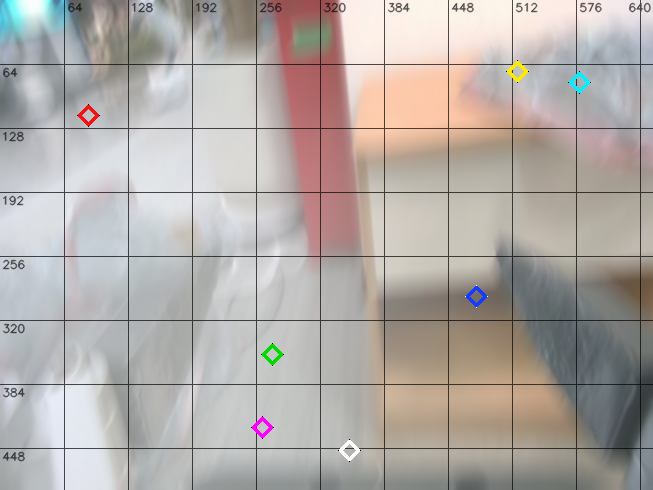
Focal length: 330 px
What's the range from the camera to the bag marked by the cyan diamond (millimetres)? 344 millimeters
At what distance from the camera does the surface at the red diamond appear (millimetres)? 4000 millimeters
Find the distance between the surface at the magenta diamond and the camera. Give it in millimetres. 681 millimeters
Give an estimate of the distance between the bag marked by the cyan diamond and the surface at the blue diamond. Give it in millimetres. 458 millimeters
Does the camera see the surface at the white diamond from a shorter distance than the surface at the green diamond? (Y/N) Y
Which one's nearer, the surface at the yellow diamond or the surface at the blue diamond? the surface at the yellow diamond
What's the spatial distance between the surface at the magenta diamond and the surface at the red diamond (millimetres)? 4566 millimeters
